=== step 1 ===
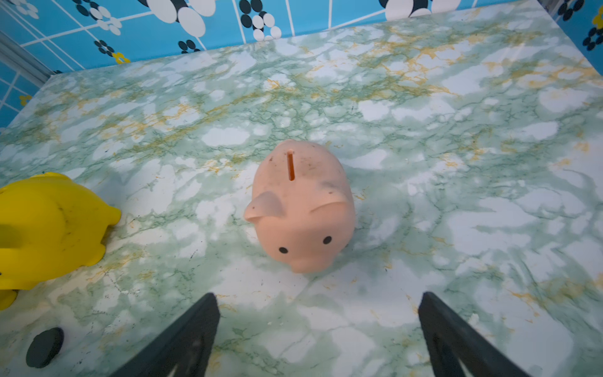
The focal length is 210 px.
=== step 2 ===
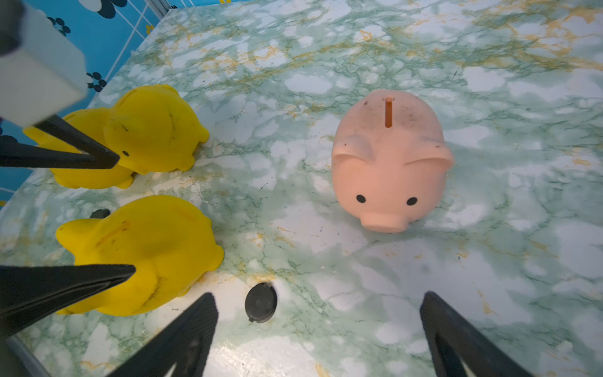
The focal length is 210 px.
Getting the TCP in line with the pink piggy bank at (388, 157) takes 5.2 centimetres to the right and 3.7 centimetres up.
